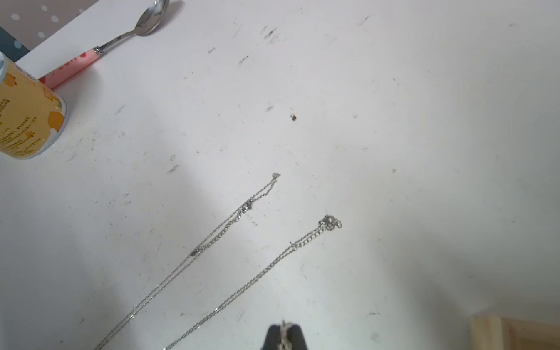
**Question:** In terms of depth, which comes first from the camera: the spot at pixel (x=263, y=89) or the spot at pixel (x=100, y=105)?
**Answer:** the spot at pixel (x=263, y=89)

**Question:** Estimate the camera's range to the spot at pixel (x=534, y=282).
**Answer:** 155 mm

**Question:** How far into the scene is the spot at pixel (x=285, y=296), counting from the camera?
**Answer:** 182 mm

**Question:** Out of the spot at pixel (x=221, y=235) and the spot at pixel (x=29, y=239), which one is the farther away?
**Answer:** the spot at pixel (x=29, y=239)

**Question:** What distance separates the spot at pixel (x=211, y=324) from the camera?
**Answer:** 185 mm

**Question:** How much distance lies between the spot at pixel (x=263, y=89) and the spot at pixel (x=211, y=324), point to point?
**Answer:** 181 mm

